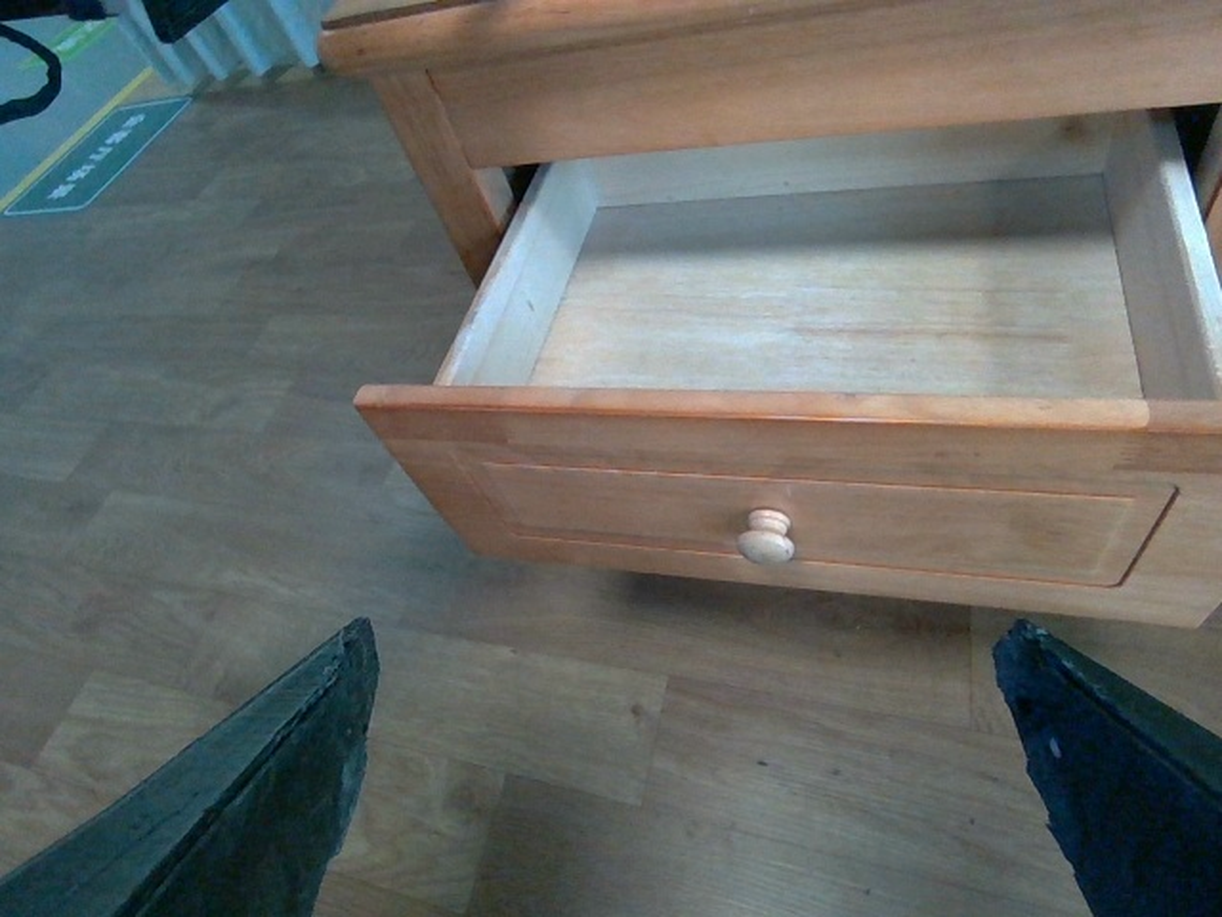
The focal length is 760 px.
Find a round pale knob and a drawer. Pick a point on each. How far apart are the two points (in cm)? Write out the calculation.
Round pale knob: pixel (766, 545), depth ≈ 32.3 cm
Drawer: pixel (888, 363), depth ≈ 41.7 cm
Gap in the image plane ≈ 12.5 cm
Depth gap = 41.7 - 32.3 = 9.4 cm
Straight-line distance = sqrt(gap in the image plane^2 + depth gap^2) = sqrt(12.5^2 + 9.4^2) = 15.6 cm
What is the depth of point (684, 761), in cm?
61.7
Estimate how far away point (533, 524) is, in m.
0.40
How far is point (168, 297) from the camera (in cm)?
123.5
